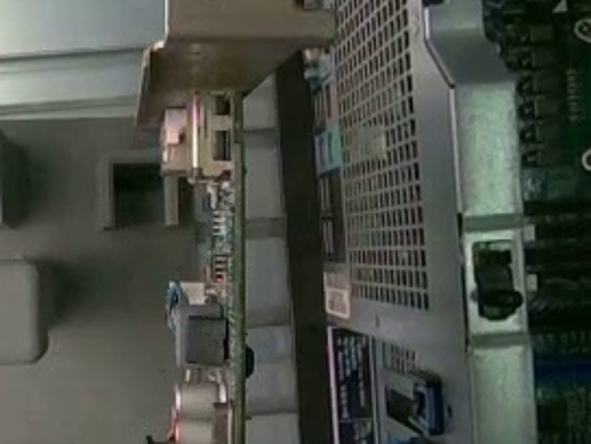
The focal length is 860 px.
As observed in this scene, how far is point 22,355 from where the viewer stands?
22.7cm

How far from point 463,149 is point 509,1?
0.185 meters

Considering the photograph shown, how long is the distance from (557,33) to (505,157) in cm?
18.4

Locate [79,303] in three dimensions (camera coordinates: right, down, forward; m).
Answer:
(-0.095, 0.036, 0.366)

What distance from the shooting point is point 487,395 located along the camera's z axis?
226mm

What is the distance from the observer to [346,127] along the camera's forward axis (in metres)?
0.328

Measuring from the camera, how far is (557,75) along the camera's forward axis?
1.283 feet

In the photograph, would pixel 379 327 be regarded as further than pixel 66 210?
No

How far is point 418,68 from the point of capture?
0.811 feet

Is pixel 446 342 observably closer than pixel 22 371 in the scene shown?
Yes

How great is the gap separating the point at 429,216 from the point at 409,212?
14 mm

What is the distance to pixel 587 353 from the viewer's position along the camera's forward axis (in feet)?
1.283

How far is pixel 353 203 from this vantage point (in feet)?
1.066

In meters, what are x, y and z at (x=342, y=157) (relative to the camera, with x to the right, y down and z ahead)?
(0.016, -0.024, 0.334)

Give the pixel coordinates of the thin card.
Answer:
(207,310)

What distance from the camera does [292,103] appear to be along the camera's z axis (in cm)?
37.2

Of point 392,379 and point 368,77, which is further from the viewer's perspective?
point 392,379

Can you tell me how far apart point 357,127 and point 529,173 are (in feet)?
0.359
